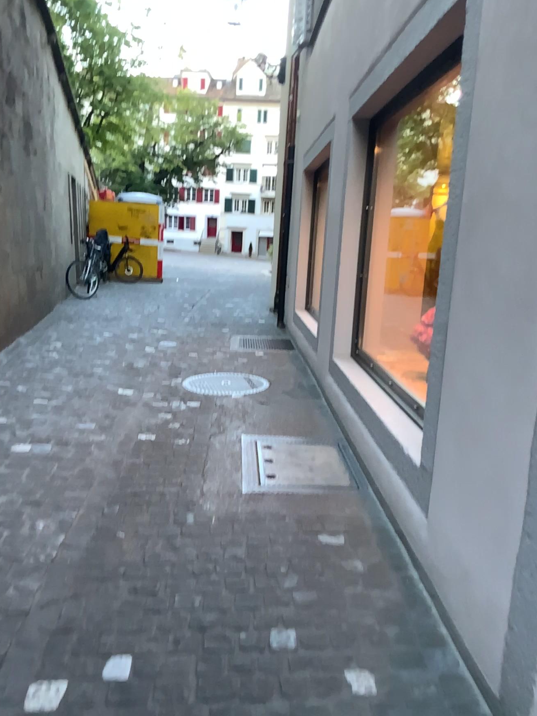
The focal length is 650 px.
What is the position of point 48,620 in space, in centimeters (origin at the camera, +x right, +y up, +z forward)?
(-71, -85, 212)

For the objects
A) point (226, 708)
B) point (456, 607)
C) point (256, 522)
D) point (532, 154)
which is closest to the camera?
point (532, 154)

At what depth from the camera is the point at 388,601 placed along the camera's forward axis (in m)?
2.25

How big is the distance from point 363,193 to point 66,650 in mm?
3618

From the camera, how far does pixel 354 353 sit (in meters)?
4.88

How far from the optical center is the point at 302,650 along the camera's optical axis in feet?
6.49

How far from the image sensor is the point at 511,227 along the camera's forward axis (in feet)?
5.71

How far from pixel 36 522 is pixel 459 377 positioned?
1856mm

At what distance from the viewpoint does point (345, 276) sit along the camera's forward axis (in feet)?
16.1

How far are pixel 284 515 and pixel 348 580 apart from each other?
573 mm

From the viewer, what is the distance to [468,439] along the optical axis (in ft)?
6.51

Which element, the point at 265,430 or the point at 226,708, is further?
the point at 265,430

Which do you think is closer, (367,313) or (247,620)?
(247,620)

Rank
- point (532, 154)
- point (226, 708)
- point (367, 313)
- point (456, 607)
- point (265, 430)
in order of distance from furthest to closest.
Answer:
point (367, 313) → point (265, 430) → point (456, 607) → point (226, 708) → point (532, 154)

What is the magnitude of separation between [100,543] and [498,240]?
188 centimetres

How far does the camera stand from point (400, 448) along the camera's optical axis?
291cm

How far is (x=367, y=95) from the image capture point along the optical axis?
3795 mm

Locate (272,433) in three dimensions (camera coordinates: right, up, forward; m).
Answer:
(0.02, -0.47, 4.09)

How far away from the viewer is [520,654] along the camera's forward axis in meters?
1.57

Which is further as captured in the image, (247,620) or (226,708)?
(247,620)

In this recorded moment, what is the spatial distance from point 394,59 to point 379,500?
214cm

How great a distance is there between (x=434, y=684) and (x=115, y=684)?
888mm

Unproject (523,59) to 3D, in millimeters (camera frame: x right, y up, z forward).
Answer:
(662, 775, 1678)
